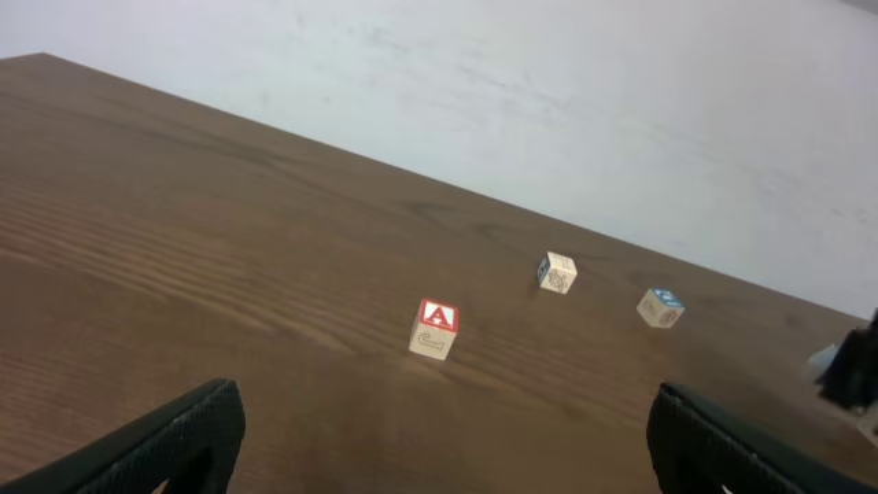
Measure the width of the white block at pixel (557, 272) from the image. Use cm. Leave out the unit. 4
